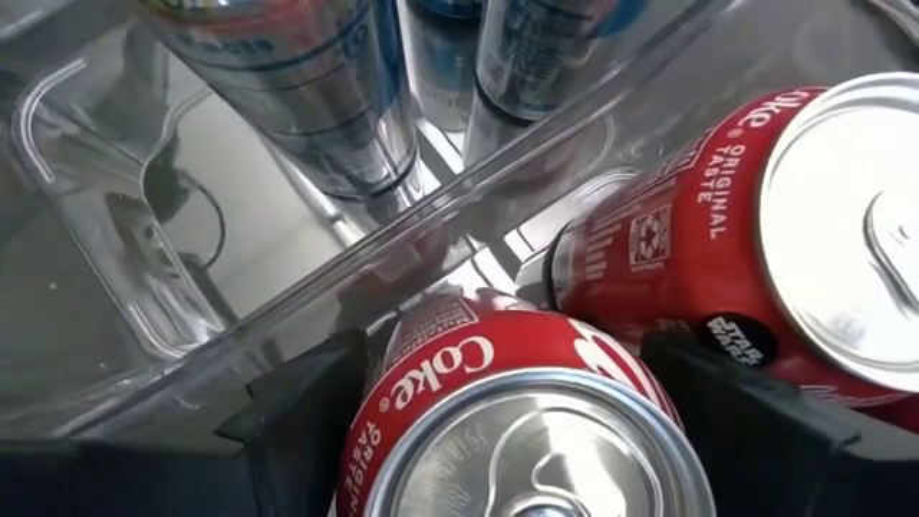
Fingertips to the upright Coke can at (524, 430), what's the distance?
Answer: 4.3 centimeters.
